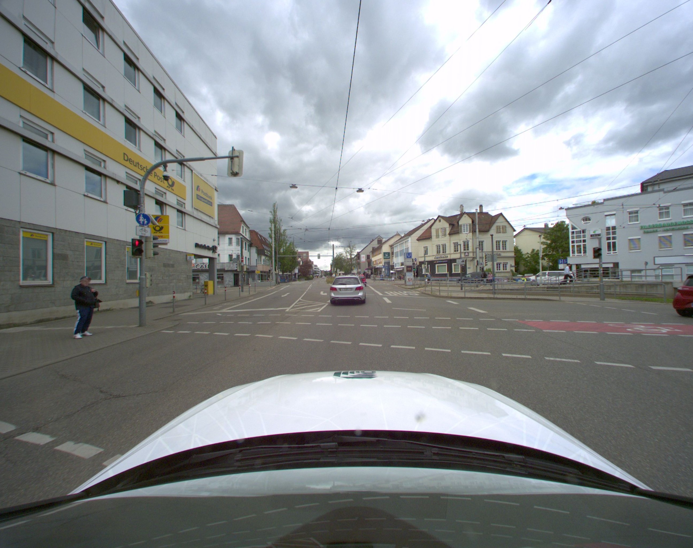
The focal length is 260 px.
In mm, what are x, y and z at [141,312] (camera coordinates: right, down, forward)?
(-9441, 1787, 11670)

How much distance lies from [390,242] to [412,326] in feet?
235

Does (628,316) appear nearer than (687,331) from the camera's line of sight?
No

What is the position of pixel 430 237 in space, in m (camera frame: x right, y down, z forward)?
(15.89, -6.98, 52.25)

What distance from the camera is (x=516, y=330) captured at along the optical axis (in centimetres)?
679

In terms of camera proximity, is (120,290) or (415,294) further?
(415,294)

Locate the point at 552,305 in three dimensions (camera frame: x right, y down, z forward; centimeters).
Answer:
(885, 145, 1143)

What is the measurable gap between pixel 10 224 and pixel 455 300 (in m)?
18.0

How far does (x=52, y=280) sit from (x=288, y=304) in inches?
352

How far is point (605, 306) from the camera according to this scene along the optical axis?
437 inches

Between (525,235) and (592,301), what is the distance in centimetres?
5057

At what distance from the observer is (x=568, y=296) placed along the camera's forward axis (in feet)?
50.7

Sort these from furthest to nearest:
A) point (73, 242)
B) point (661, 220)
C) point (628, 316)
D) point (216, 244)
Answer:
point (661, 220) > point (216, 244) > point (73, 242) > point (628, 316)

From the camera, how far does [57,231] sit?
32.4ft

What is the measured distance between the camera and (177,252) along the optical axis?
706 inches

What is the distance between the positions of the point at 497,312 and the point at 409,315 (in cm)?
343

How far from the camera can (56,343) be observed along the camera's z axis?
641 centimetres

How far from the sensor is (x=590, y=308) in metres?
10.5

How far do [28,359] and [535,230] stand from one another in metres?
65.9

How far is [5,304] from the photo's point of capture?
26.9 feet

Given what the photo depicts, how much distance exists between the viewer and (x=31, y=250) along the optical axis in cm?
911

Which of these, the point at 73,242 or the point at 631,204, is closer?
the point at 73,242

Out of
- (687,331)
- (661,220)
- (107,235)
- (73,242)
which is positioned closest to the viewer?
(687,331)
